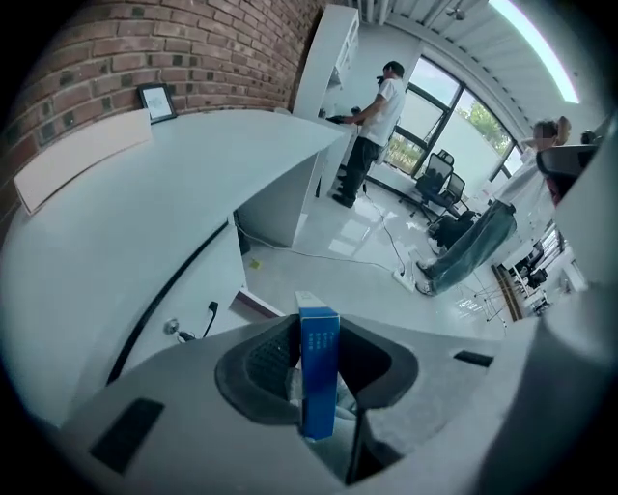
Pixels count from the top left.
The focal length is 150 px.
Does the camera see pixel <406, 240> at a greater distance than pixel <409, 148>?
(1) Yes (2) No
(2) No
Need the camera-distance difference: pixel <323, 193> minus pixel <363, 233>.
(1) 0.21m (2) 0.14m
(1) 0.21m
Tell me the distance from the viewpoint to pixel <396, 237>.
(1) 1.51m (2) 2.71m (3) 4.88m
(1) 1.51m
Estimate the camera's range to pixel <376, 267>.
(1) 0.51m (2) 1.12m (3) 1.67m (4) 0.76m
(2) 1.12m
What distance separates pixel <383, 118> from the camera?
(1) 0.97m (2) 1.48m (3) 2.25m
(1) 0.97m
